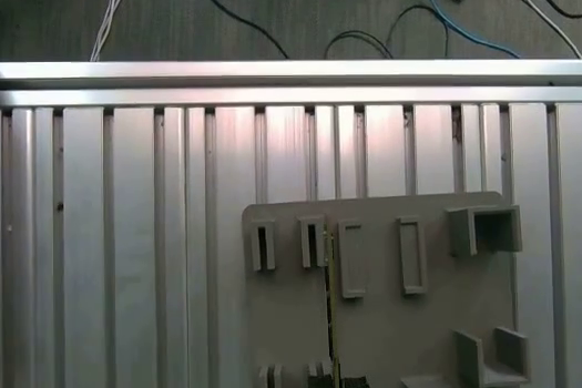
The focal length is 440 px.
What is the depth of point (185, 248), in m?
0.34
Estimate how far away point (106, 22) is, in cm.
117.6
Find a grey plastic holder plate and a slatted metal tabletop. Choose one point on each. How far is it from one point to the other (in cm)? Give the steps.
Grey plastic holder plate: pixel (409, 327), depth ≈ 34.1 cm
Slatted metal tabletop: pixel (122, 265), depth ≈ 34.2 cm
Difference in the image plane ≈ 22.9 cm
Depth difference = 34.2 − 34.1 = 0.1 cm
Total distance = √(difference in the image plane² + depth difference²) = √(22.9² + 0.1²) = 22.9 cm
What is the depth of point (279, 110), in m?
0.35
